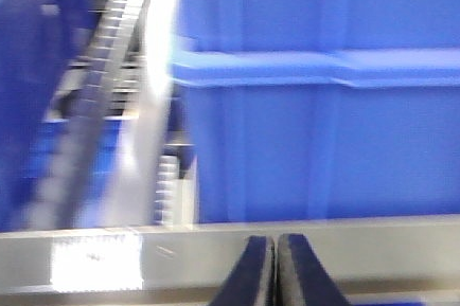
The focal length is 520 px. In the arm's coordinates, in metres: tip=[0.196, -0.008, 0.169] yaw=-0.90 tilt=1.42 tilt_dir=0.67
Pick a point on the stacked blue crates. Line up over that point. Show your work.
Stacked blue crates: at (391, 1)
Where the gripper would land: (275, 271)
Gap right in the picture ≈ 0.084 m
Gap up in the picture ≈ 0.273 m
Picture right, in the arm's axes = (cos(yaw), sin(yaw)) = (cos(-0.90), sin(-0.90)) = (0.622, -0.783)
Picture up, in the arm's axes = (-sin(yaw), cos(yaw)) = (0.783, 0.622)
Move = gap right * picture right + gap up * picture up = 0.084 * (0.622, -0.783) + 0.273 * (0.783, 0.622) = (0.266, 0.104) m
Goal = tip + move = (0.196, -0.008) + (0.266, 0.104) = (0.462, 0.096) m
Distance to move = sqrt(0.266^2 + 0.104^2) = 0.286 m
Lined up already (within 0.02 m)? 0.286 >= 0.02, so no
